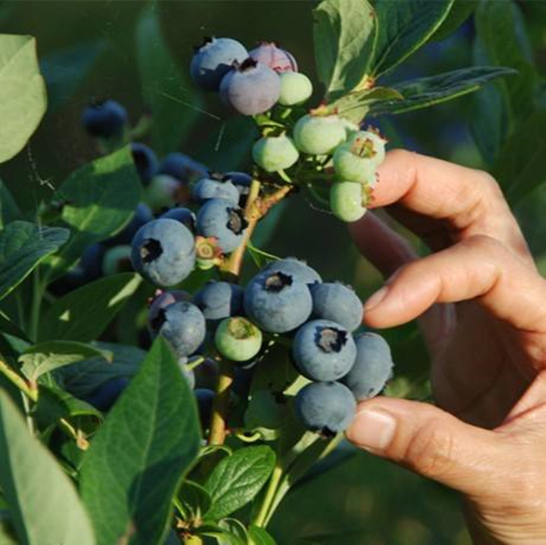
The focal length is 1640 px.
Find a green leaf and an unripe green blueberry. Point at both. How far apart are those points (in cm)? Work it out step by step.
Green leaf: at (438, 88), depth: about 42.6 cm
Unripe green blueberry: at (318, 134), depth: about 39.4 cm
Difference in the image plane: about 3.5 cm
Depth difference = 42.6 - 39.4 = 3.2 cm
Distance = sqrt(difference in the image plane^2 + depth difference^2) = sqrt(3.5^2 + 3.2^2) = 4.7 cm
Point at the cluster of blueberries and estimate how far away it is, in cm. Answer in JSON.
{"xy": [291, 319], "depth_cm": 39.1}
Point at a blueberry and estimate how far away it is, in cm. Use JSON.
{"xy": [164, 252], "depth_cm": 39.6}
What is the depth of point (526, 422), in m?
0.488
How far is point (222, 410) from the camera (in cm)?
41.2
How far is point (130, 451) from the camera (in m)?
0.335
